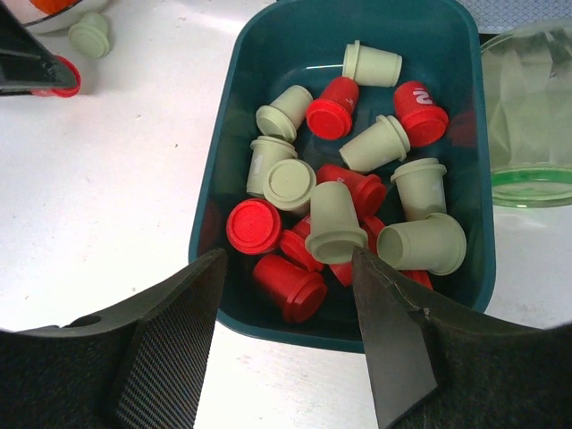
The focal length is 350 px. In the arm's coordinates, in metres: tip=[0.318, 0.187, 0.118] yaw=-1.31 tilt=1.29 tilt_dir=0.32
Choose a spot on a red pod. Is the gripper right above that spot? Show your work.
Red pod: pixel (298, 290)
Spot straight below the gripper: (304, 293)
Error right in the picture ≈ -0.003 m
Error up in the picture ≈ 0.001 m
Picture right, in the arm's axes = (cos(yaw), sin(yaw)) = (cos(-1.31), sin(-1.31)) = (0.258, -0.966)
Picture up, in the arm's axes = (-sin(yaw), cos(yaw)) = (0.966, 0.258)
Move = error right × picture right + error up × picture up = -0.003 × (0.258, -0.966) + 0.001 × (0.966, 0.258) = (0.000, 0.003) m
Target = tip + move = (0.318, 0.187) + (0.000, 0.003) = (0.318, 0.190) m
Distance to move = √(0.000² + 0.003²) = 0.003 m
Lined up (within 0.02 m)? 0.003 < 0.02, so yes
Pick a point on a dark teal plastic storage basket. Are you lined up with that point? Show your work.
Dark teal plastic storage basket: pixel (292, 44)
Spot straight below the gripper: (304, 293)
Error right in the picture ≈ -0.005 m
Error up in the picture ≈ 0.203 m
Picture right, in the arm's axes = (cos(yaw), sin(yaw)) = (cos(-1.31), sin(-1.31)) = (0.258, -0.966)
Picture up, in the arm's axes = (-sin(yaw), cos(yaw)) = (0.966, 0.258)
Move = error right × picture right + error up × picture up = -0.005 × (0.258, -0.966) + 0.203 × (0.966, 0.258) = (0.195, 0.057) m
Target = tip + move = (0.318, 0.187) + (0.195, 0.057) = (0.513, 0.244) m
Distance to move = √(0.195² + 0.057²) = 0.203 m
Lined up (within 0.02 m)? 0.203 ≥ 0.02, so no
